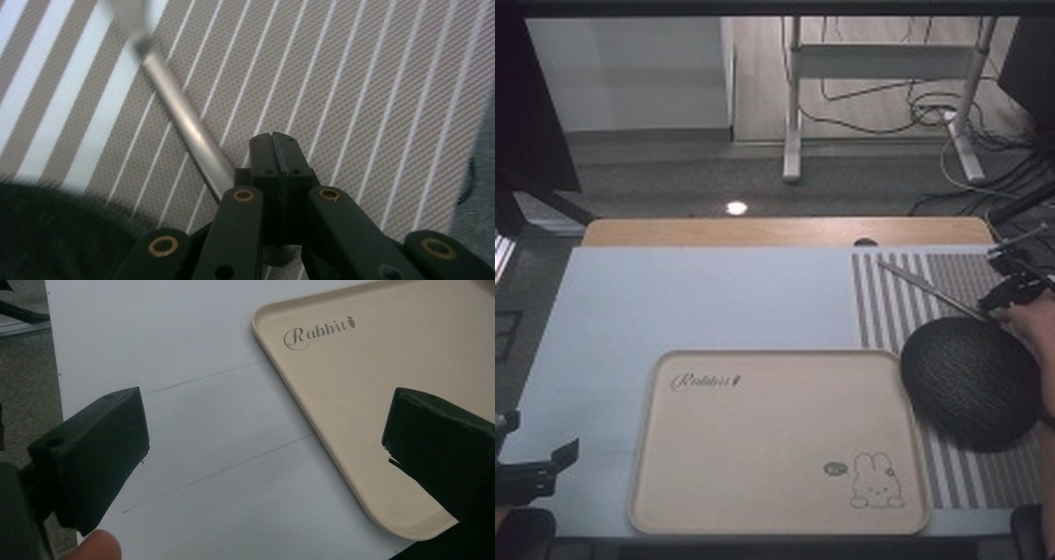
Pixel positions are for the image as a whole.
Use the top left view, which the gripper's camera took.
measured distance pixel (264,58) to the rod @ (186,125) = 4.6 centimeters.
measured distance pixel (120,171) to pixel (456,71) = 15.5 centimeters.
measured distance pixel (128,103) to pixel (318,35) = 9.3 centimeters.
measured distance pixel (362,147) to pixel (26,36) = 16.8 centimeters.
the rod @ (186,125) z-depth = 11.1 centimeters.
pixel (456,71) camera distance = 11.1 centimeters.
